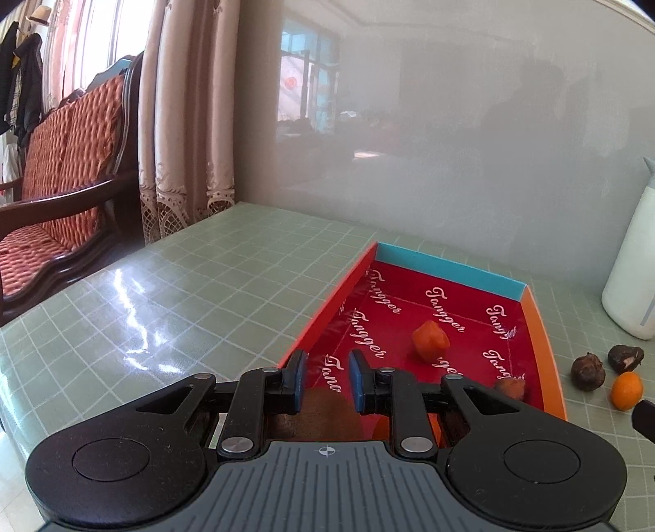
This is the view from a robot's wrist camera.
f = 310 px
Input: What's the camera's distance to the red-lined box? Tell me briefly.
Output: About 19.3 centimetres.
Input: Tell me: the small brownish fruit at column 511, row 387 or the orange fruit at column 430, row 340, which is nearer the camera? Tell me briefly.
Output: The small brownish fruit, I think.
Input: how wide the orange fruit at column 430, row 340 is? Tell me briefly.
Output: About 2.8 centimetres across.
